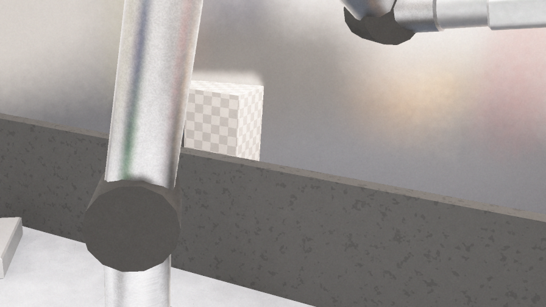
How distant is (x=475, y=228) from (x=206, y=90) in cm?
242.1

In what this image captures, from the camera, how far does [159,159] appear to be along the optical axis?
1.227 ft

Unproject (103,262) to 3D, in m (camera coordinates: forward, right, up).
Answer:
(0.376, -0.125, -0.081)

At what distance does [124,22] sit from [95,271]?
342mm

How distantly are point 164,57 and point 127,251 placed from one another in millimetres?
145

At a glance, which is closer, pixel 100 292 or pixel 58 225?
pixel 100 292

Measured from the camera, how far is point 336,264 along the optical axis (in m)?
0.530

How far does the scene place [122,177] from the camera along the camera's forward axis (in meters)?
0.373

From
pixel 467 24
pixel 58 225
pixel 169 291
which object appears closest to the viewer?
pixel 169 291

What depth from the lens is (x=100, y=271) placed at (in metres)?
0.591

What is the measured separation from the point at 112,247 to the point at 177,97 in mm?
119

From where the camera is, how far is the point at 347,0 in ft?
1.716

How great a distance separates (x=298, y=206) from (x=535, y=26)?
0.280 meters

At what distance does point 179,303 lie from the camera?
1.777ft

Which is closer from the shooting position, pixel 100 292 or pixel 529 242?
pixel 529 242

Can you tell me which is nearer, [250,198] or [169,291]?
[169,291]

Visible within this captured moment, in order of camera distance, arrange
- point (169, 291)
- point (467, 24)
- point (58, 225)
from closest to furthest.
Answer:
point (169, 291)
point (467, 24)
point (58, 225)

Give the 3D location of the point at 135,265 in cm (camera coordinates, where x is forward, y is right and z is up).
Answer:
(38.1, -10.3, -8.4)

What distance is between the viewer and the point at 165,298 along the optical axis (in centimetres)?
42.2

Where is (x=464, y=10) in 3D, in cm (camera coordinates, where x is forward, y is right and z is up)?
(51.2, 19.2, 14.3)

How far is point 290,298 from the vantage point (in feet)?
1.840

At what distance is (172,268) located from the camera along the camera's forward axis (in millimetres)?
608

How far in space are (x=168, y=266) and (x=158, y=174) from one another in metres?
0.088
